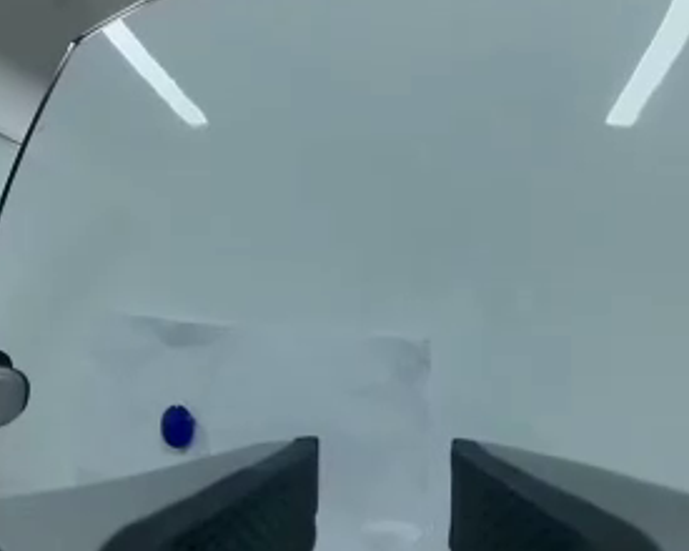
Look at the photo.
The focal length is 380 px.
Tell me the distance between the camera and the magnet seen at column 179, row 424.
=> Somewhere near 0.254 metres.
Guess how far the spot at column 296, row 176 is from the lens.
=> Close to 0.277 metres.
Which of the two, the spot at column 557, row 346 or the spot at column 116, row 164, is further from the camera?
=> The farther one is the spot at column 116, row 164.
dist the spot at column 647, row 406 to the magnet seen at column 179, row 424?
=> My estimate is 0.293 metres.
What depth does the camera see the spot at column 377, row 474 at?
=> It's about 0.200 metres away.
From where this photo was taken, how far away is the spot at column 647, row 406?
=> Roughly 0.156 metres from the viewpoint.
